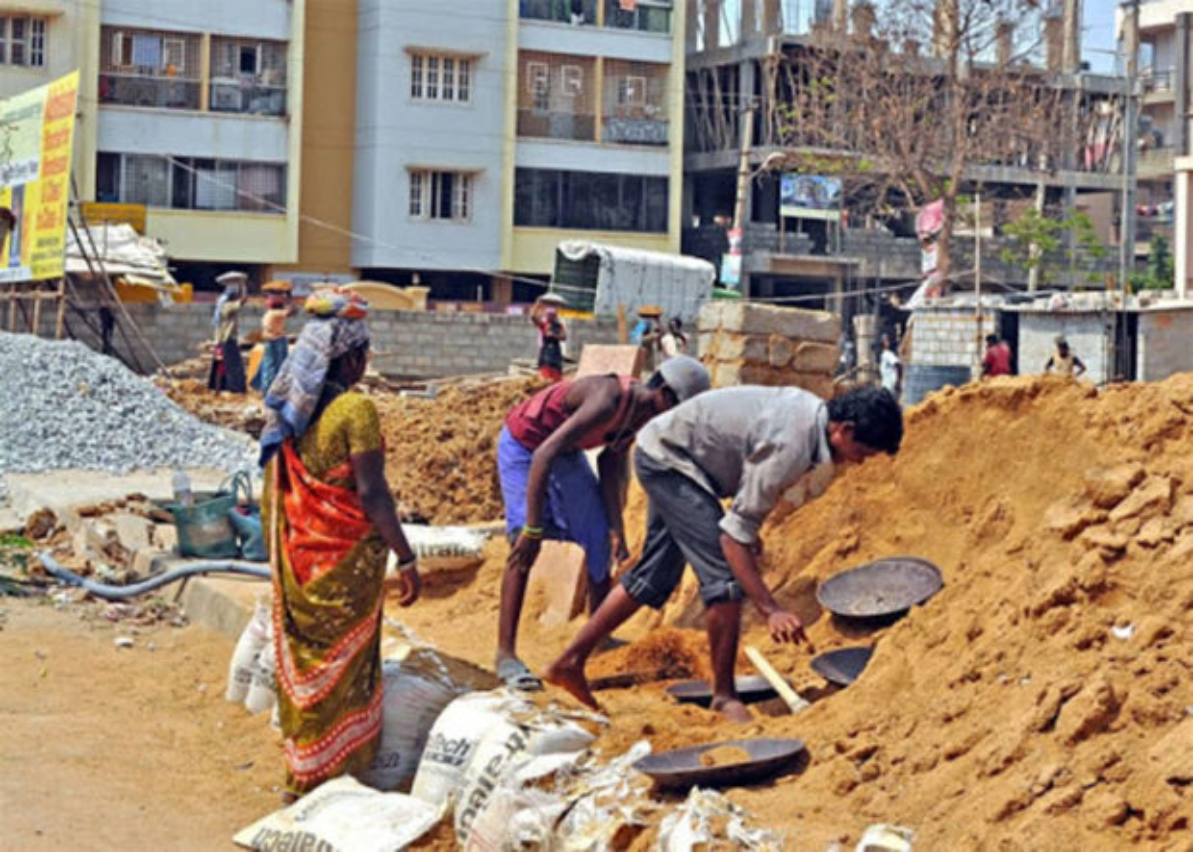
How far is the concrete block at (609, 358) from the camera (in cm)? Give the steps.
Edge pixels: (578, 360), (641, 360)
Actual span ≈ 33.3 cm
Span in pixels = 641 - 578 = 63 px
Focal length ≈ 1820 px
Distance = focal length · actual span / span in pixels = 1820 · 33.3 / 63 = 962.0 cm
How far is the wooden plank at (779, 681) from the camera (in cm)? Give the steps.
Edge pixels: (744, 649), (802, 710)
Actual span ≈ 28.3 cm
Span in pixels = √((802 - 744)² + (710 - 649)²) = 84 px
Distance = focal length · actual span / span in pixels = 1820 · 28.3 / 84 = 613.2 cm
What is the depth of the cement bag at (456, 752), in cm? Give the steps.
Edge pixels: (484, 691), (421, 798)
Actual span ≈ 37.5 cm
Span in pixels = √((484 - 421)² + (798 - 691)²) = 124 px
Distance = focal length · actual span / span in pixels = 1820 · 37.5 / 124 = 550.4 cm
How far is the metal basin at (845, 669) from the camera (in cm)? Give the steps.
Edge pixels: (810, 664), (872, 656)
Actual span ≈ 21.5 cm
Span in pixels = √((872 - 810)² + (664 - 656)²) = 63 px
Distance = focal length · actual span / span in pixels = 1820 · 21.5 / 63 = 621.1 cm
